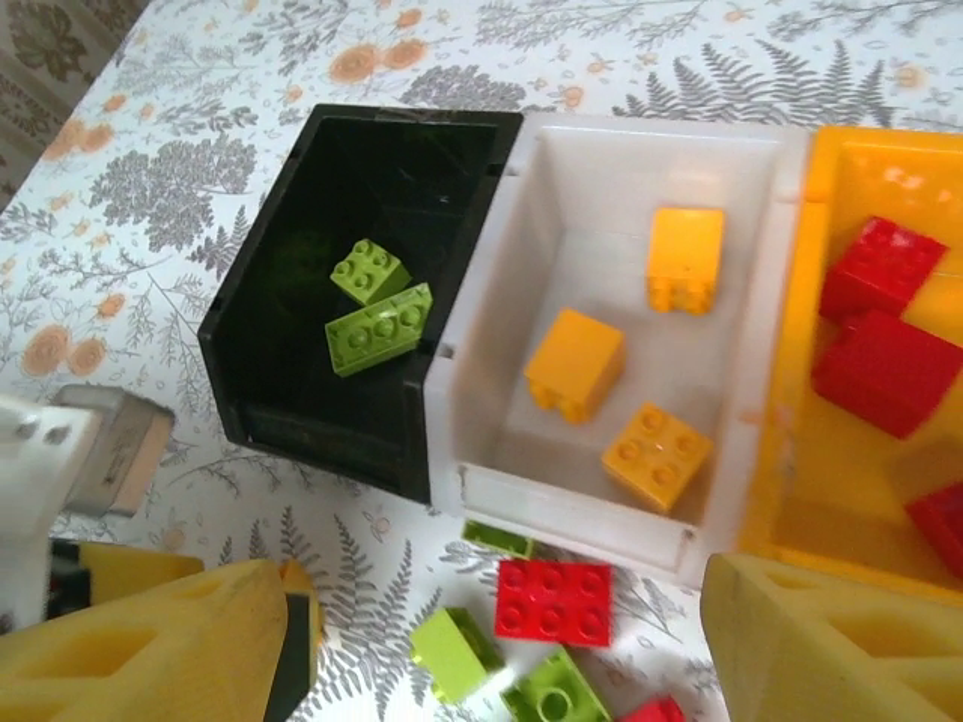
Measured from the gripper's fingertips, the farther of the black bin at pixel (393, 176) and the orange brick at pixel (577, 364) is the black bin.
from the camera's view, the orange brick at pixel (577, 364) is, relative to the lime green brick at pixel (372, 274), on the right.
